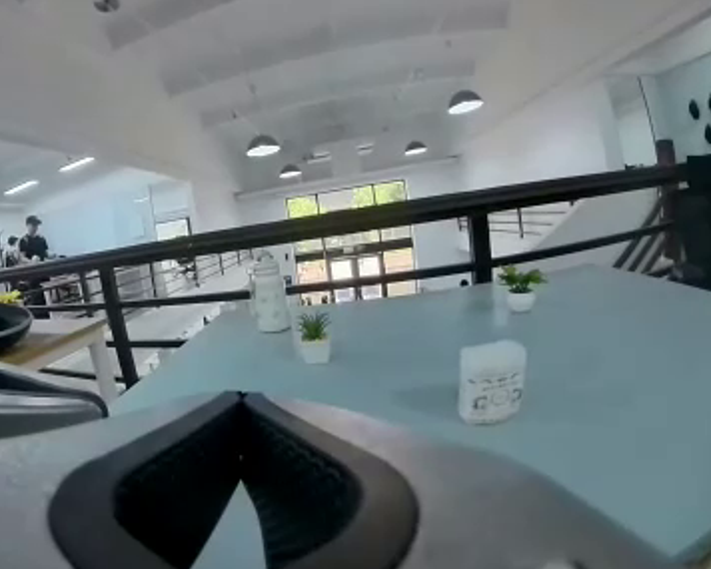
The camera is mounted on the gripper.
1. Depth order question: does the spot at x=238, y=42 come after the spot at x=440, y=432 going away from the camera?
Yes.
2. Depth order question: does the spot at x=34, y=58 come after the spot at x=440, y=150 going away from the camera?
No.
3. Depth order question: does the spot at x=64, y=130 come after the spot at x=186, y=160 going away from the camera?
No.
